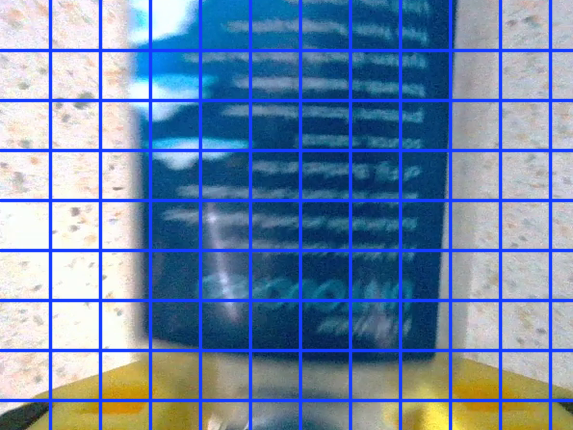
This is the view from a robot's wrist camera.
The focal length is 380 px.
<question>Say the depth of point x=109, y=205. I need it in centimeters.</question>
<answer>Somewhere near 10.2 cm.</answer>
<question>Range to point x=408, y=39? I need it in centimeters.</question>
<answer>The camera is 5.1 cm from point x=408, y=39.</answer>
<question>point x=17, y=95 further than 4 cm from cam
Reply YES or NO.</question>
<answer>YES</answer>
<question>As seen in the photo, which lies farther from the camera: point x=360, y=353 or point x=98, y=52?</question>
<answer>Farther: point x=98, y=52</answer>
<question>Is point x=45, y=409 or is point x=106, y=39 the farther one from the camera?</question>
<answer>It would be point x=106, y=39.</answer>
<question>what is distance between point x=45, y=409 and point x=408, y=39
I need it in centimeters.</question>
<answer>Just about 7.9 cm.</answer>
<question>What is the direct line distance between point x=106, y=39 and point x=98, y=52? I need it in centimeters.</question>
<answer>Around 0.4 cm.</answer>
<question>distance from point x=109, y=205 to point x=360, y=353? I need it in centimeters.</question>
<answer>Estimated: 7.8 cm.</answer>
